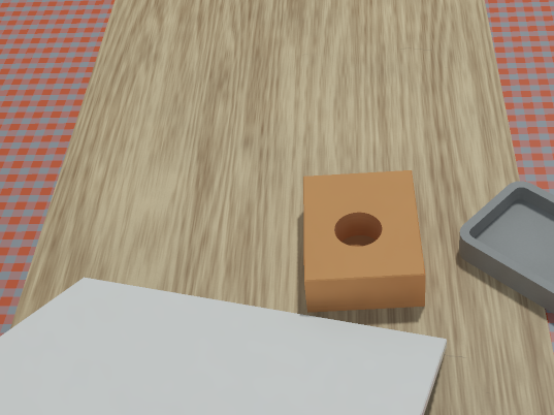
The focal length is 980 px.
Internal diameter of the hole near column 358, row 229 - 21 millimetres
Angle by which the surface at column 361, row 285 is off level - 90 deg
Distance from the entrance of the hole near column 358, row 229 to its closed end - 15 millimetres
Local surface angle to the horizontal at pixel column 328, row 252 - 0 deg
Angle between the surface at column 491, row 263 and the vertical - 1 deg
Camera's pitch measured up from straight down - 46 deg
